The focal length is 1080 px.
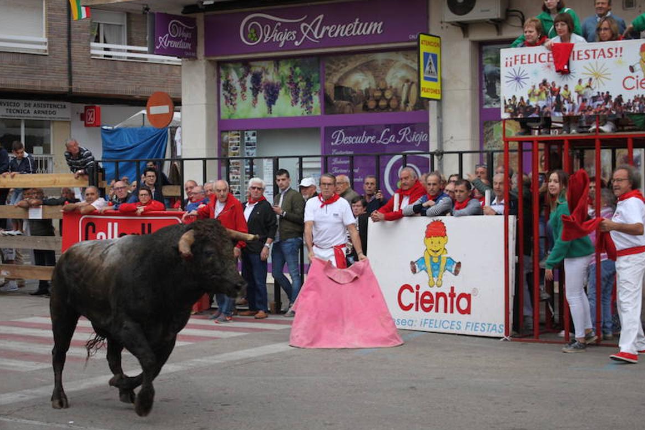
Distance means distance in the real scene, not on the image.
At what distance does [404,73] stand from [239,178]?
388cm

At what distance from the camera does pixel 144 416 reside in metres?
8.18

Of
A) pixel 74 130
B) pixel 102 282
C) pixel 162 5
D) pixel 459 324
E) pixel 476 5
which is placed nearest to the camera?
pixel 102 282

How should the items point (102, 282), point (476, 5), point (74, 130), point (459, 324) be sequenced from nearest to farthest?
point (102, 282)
point (459, 324)
point (476, 5)
point (74, 130)

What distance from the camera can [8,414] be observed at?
331 inches

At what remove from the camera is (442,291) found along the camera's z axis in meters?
13.0

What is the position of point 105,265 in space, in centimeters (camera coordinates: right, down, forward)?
(-174, 40, 858)

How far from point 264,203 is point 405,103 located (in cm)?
491

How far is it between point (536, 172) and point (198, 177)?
956 cm

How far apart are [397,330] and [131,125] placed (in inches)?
679

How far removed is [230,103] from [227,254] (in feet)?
42.2

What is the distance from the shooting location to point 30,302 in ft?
55.4

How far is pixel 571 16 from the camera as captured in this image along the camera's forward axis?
1182 centimetres

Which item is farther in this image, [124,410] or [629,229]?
[629,229]

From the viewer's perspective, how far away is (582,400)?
8804 mm

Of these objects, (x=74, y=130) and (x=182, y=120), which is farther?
(x=74, y=130)

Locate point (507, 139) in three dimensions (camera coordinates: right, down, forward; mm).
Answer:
(2081, -847, 12170)

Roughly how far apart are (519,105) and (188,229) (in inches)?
203

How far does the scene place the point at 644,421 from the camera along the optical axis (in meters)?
8.00

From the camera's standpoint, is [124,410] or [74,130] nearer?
[124,410]

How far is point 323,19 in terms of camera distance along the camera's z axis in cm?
1910

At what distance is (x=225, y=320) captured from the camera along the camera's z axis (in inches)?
570

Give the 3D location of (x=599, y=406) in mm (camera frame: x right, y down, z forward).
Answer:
(2191, 1514, 8563)
